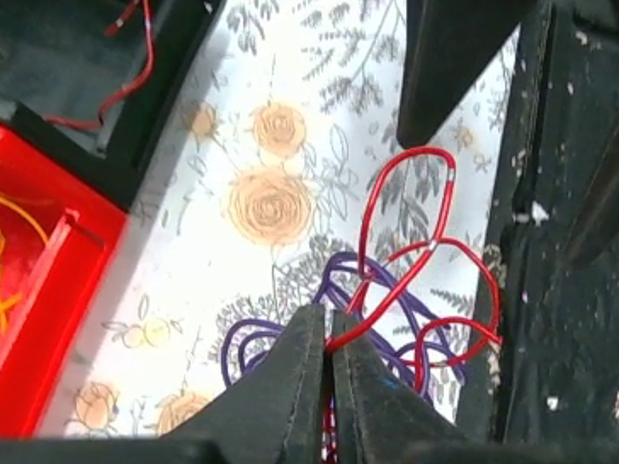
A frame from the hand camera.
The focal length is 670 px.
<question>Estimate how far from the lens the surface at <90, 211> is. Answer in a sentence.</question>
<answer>From where the picture was taken, the surface at <90, 211> is about 26 centimeters away.</answer>
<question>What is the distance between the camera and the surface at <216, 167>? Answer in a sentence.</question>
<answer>The surface at <216, 167> appears at a camera distance of 32 centimeters.</answer>
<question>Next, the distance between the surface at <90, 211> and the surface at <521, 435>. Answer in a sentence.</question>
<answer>The actual distance between the surface at <90, 211> and the surface at <521, 435> is close to 22 centimeters.</answer>
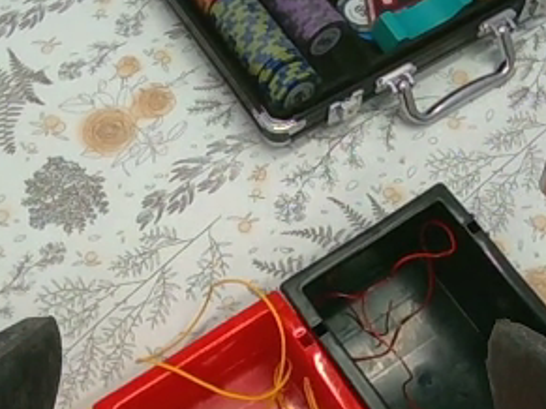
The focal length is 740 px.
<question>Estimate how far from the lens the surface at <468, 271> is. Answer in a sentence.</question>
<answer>From where the picture was taken, the surface at <468, 271> is about 46 centimeters away.</answer>
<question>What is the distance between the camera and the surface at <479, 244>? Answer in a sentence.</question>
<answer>The surface at <479, 244> appears at a camera distance of 43 centimeters.</answer>
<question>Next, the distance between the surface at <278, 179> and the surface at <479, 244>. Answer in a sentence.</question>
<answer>The actual distance between the surface at <278, 179> and the surface at <479, 244> is close to 16 centimeters.</answer>
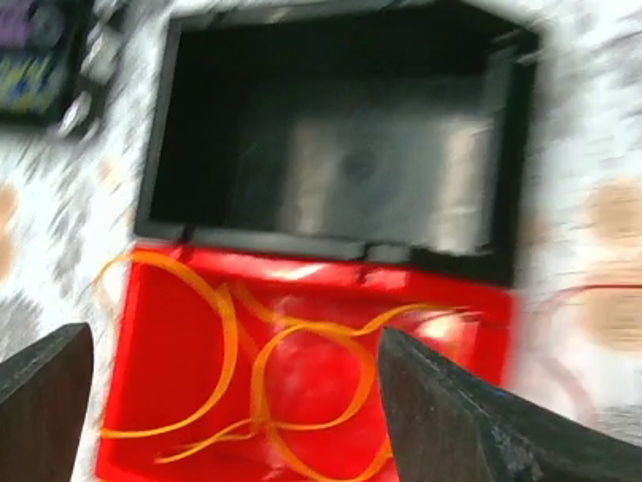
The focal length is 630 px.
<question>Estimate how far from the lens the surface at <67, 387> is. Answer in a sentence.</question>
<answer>From where the picture was taken, the surface at <67, 387> is about 12 centimeters away.</answer>
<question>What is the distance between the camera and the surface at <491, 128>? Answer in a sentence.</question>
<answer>The surface at <491, 128> appears at a camera distance of 29 centimeters.</answer>
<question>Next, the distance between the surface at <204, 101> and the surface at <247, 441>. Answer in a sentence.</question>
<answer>The actual distance between the surface at <204, 101> and the surface at <247, 441> is close to 19 centimeters.</answer>
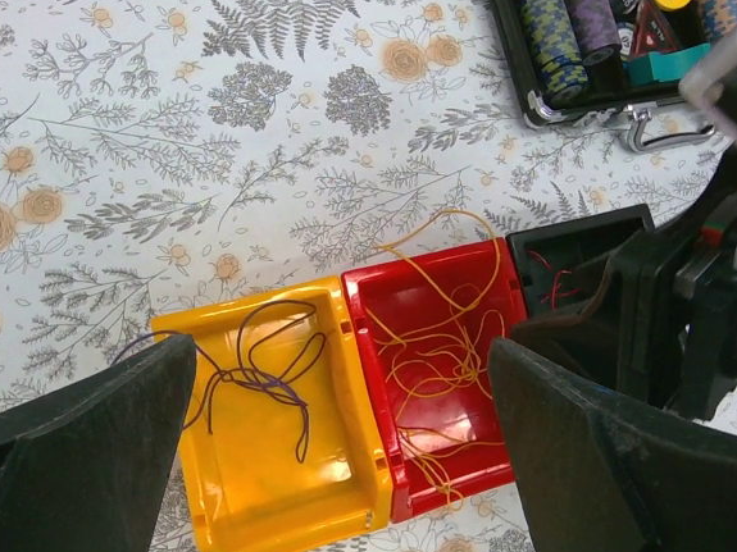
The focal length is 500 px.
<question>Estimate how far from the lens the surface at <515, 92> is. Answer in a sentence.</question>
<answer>From where the picture was taken, the surface at <515, 92> is about 47 centimeters away.</answer>
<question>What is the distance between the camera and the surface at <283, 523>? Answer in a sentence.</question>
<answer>The surface at <283, 523> appears at a camera distance of 34 centimeters.</answer>
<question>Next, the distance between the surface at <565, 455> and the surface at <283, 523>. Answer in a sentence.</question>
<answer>The actual distance between the surface at <565, 455> and the surface at <283, 523> is close to 30 centimeters.</answer>
